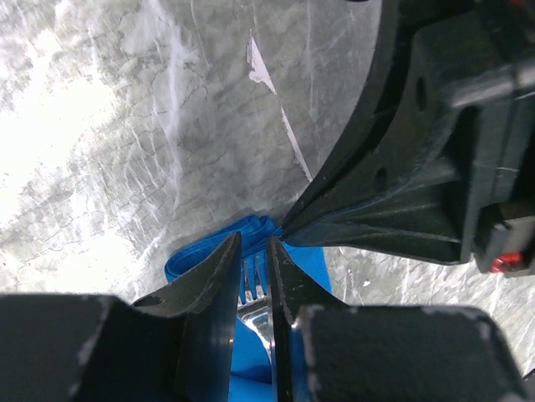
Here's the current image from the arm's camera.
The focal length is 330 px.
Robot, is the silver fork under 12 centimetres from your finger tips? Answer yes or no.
yes

